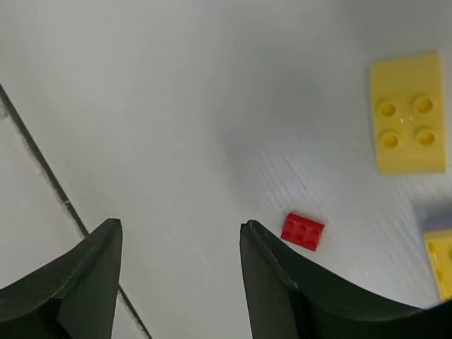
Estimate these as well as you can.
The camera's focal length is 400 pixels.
Would a robot be mistaken if it reported that the tiny red brick at pixel (301, 230) appears left of the square yellow brick at pixel (404, 84) in the camera image?
=> no
Which side edge of the image, left or right, would the square yellow brick at pixel (404, 84) reach if pushed sideways along the longest route out?
=> left
Suppose the square yellow brick at pixel (404, 84) exactly fills one box and the tiny red brick at pixel (301, 230) exactly fills another. Which box holds the square yellow brick at pixel (404, 84), the bigger box or the smaller box?
=> the bigger box
In a horizontally flipped, selfie-style version of this photo, is the tiny red brick at pixel (301, 230) on the left or right?
=> left
